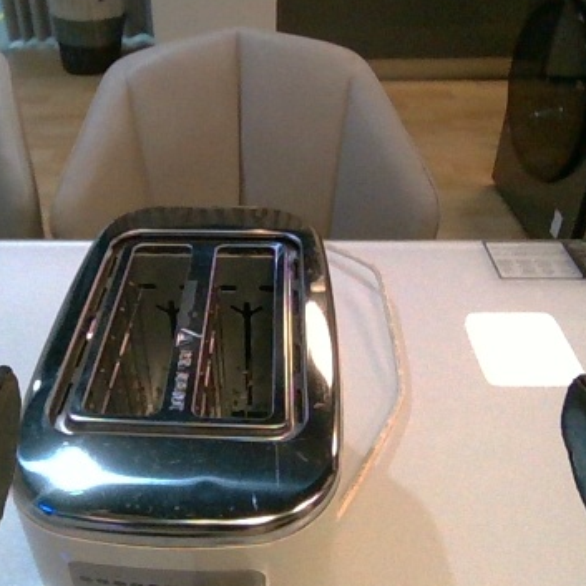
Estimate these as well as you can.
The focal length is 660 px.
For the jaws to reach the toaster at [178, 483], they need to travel 32 mm left, 150 mm down and 110 mm forward.
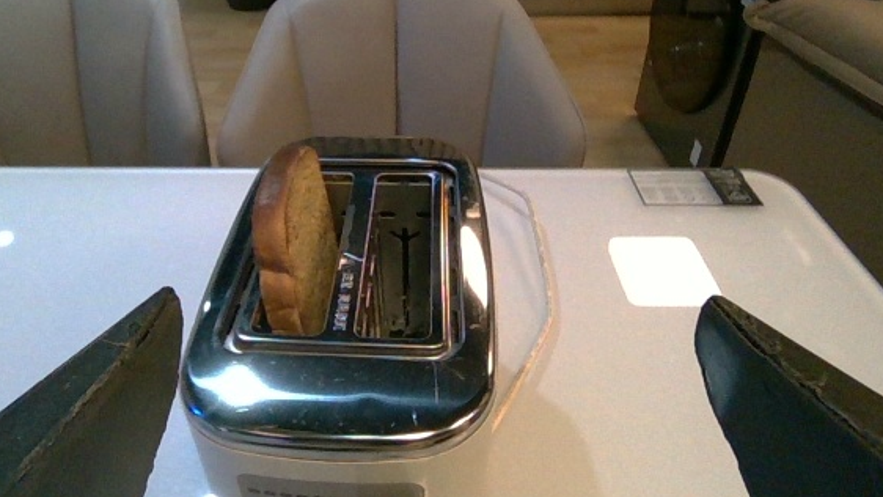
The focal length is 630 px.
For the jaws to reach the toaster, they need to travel 28 mm left, 155 mm down and 95 mm forward.
